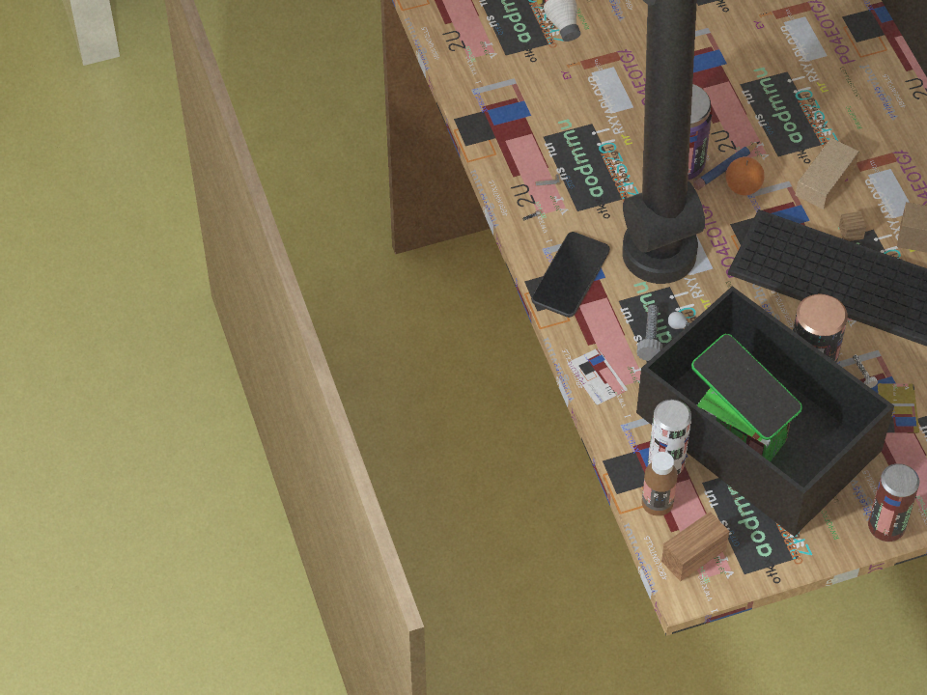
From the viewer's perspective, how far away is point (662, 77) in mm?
3260

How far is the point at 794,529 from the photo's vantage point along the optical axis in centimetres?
332.0

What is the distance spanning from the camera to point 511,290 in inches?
177.63

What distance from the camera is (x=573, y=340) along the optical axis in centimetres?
352.3

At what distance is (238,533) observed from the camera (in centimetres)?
421.3

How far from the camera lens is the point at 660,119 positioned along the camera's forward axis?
3324 mm

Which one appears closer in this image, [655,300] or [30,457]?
[655,300]

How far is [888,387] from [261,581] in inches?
49.32

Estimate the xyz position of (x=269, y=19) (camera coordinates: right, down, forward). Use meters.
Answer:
(-0.404, -0.684, 4.902)

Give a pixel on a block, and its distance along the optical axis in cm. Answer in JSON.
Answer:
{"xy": [695, 546], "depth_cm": 326.6}

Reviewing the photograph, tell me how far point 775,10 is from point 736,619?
1.059 meters

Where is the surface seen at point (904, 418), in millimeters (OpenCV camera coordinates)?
(646, 104, 3443)

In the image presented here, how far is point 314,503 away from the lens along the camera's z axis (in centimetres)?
369.6

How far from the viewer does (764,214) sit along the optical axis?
3.634m

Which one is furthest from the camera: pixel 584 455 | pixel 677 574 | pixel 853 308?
pixel 584 455

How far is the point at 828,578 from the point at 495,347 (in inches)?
49.83

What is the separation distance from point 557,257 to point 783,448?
468mm

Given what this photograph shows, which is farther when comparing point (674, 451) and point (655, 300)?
point (655, 300)
